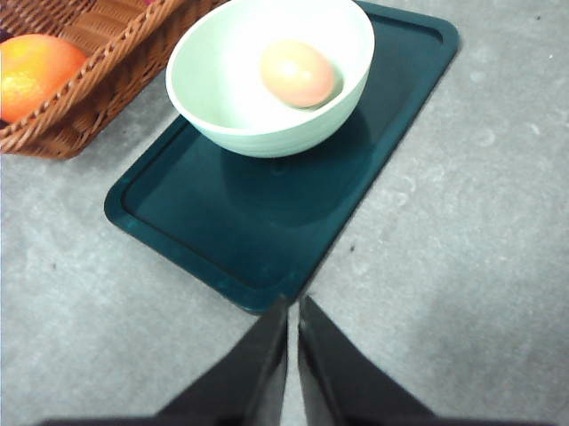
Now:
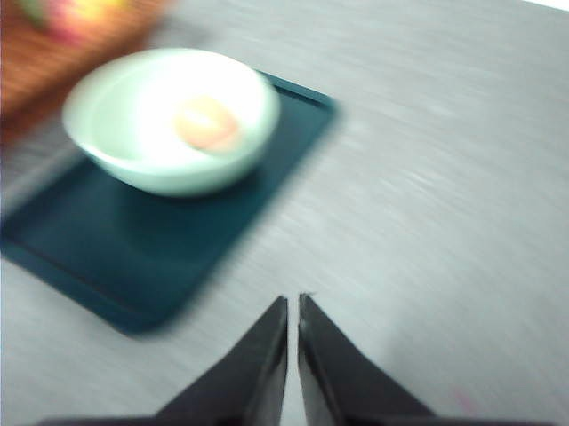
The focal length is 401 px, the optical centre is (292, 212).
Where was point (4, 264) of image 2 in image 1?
[128, 239]
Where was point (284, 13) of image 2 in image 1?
out of view
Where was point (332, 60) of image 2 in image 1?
out of view
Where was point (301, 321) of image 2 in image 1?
on the gripper
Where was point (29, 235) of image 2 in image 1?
[148, 209]
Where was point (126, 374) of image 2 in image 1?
hidden
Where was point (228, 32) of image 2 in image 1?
out of view
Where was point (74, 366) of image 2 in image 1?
[200, 342]
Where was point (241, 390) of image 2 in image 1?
on the gripper
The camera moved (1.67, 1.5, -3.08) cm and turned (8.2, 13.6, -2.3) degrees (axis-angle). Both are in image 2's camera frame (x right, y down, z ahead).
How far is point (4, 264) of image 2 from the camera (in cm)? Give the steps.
Match in image 1: (128, 239)
Lens distortion: small
Without the rotation = (128, 239) rotated by (-8.2, -13.6, 2.3) degrees = (-5, 296)
Disparity in y = 296 − 264 = 32 px
Pixels from centre = 296 − 212 = 84 px
Depth = (focal length × move down − pixels from centre × move ahead) / disparity = (401 × 1.5 − 84 × (-3.08)) / 32 = (601.5 − (-258.72)) / 32 = 860.22 / 32 = 26.9 cm
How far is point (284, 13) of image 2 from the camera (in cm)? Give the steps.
Match in image 1: out of view, so can't triangulate
Depth by eye ≈ 49.0 cm
